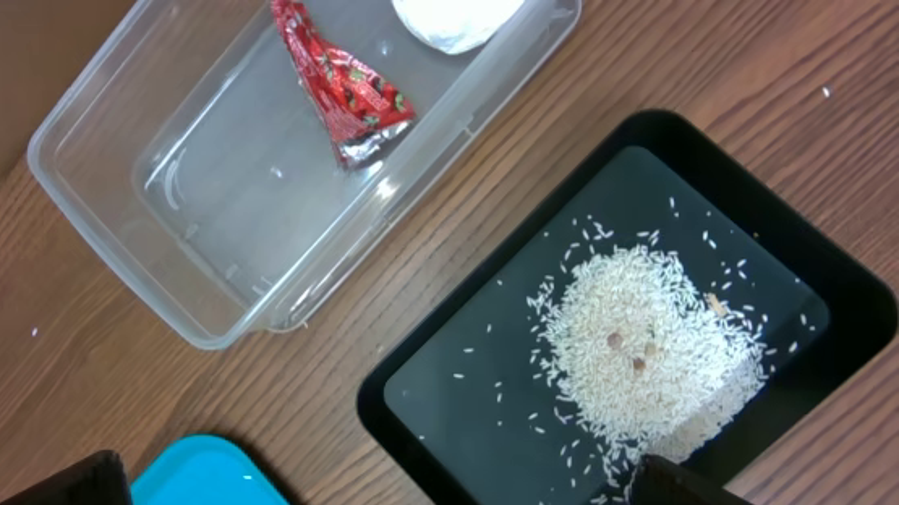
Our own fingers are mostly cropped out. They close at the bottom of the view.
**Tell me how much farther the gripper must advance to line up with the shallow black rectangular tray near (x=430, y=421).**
Approximately 22.6 centimetres

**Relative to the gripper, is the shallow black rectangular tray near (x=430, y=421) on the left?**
No

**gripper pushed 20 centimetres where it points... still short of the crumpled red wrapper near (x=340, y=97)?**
Yes

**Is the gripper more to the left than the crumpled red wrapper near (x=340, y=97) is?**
No

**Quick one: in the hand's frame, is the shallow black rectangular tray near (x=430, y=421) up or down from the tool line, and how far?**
Down 16.7 centimetres

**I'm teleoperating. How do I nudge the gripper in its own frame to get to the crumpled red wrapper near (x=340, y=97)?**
Left 2.7 centimetres, up 4.1 centimetres and forward 31.7 centimetres

